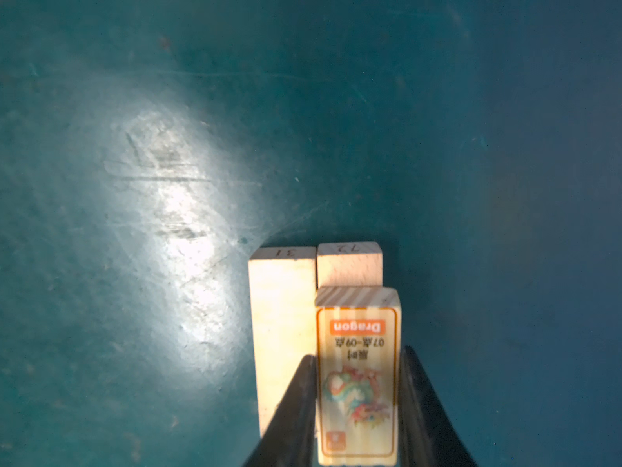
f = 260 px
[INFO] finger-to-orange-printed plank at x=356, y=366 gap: 0.6 centimetres
